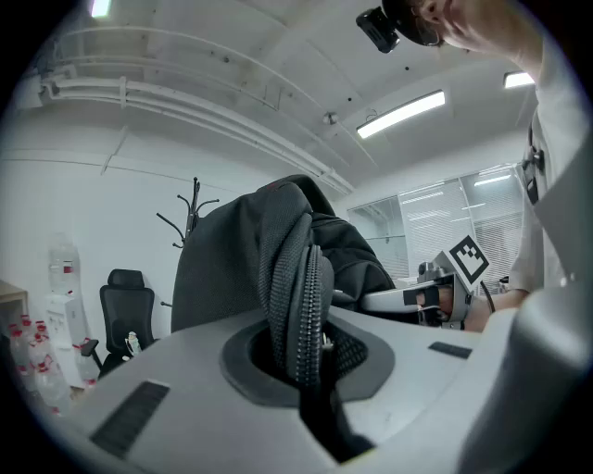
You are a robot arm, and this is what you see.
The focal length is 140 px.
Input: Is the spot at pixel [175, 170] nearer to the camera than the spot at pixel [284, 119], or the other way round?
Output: The spot at pixel [175, 170] is in front.
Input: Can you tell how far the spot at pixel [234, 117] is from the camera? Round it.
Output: Roughly 1.1 m.
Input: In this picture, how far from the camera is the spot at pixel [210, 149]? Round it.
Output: Somewhere near 1.5 m.
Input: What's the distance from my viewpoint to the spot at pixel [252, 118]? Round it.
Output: I'd estimate 1.8 m.
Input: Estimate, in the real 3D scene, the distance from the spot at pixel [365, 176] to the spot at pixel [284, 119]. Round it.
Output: 1.9 m or so.
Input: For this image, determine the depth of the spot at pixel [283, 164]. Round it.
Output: Depth: 2.3 m.
